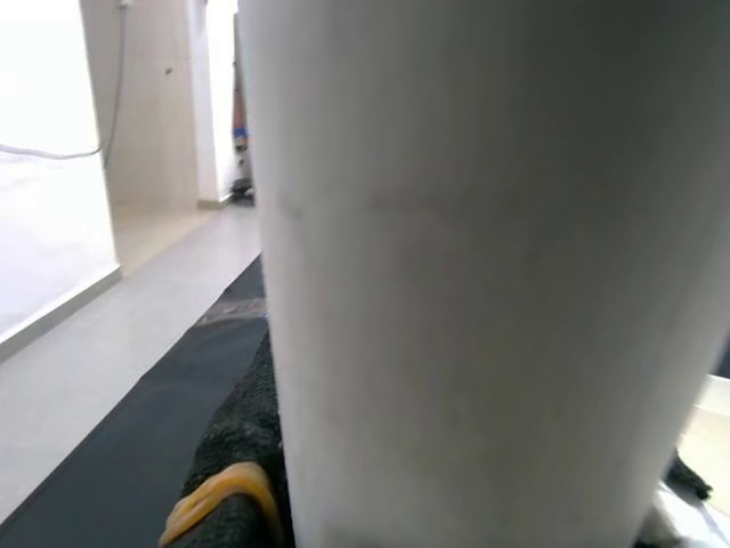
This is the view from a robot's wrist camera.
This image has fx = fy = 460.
Q1. Is the spot at (410, 373) nearer to the point the photo was taken from than the spot at (42, 518)? True or false?
A1. true

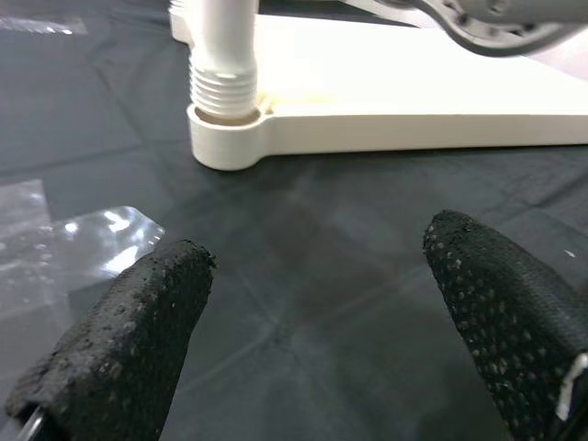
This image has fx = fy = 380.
Q2. Is the round socket at (226, 138) nearer to the point the photo was taken from than the spot at (115, 262)? True or false?
A2. false

